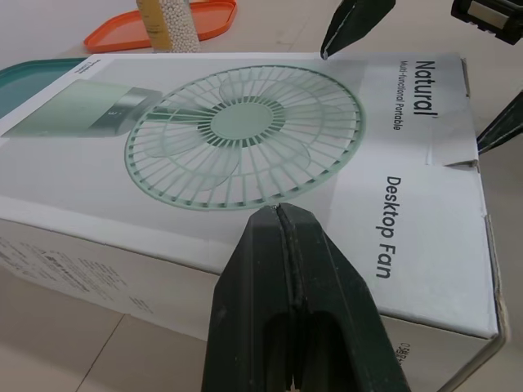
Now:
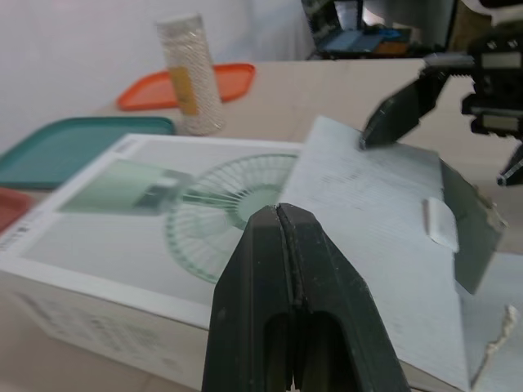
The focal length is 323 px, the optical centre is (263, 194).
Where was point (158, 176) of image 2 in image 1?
[122, 95]
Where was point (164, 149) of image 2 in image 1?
[128, 70]
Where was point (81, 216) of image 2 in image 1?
[27, 140]
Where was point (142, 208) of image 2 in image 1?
[101, 129]
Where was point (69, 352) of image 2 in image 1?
[33, 299]
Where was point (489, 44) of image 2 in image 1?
out of view
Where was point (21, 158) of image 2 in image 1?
out of view
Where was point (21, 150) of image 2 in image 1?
out of view
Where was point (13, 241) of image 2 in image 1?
out of view
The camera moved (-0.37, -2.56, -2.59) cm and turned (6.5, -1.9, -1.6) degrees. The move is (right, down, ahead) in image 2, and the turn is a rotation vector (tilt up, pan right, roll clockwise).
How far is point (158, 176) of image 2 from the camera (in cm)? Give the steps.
Same point in image 1: (122, 95)
Lens distortion: small
Without the rotation = (122, 95) rotated by (-6.5, 1.9, 1.6) degrees = (140, 131)
Disparity in y = 131 − 176 = -45 px
Pixels from centre = 131 − 194 = -63 px
Depth = (focal length × move down − pixels from centre × move ahead) / disparity = (323 × (-2.56) − (-63) × (-2.59)) / (-45) = (-826.88 − 163.17) / (-45) = -990.05 / (-45) = 22.0 cm
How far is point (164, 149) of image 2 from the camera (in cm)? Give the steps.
Same point in image 1: (128, 70)
Lens distortion: small
Without the rotation = (128, 70) rotated by (-6.5, 1.9, 1.6) degrees = (148, 108)
Disparity in y = 108 − 149 = -41 px
Pixels from centre = 108 − 194 = -86 px
Depth = (focal length × move down − pixels from centre × move ahead) / disparity = (323 × (-2.56) − (-86) × (-2.59)) / (-41) = (-826.88 − 222.74) / (-41) = -1049.62 / (-41) = 25.6 cm
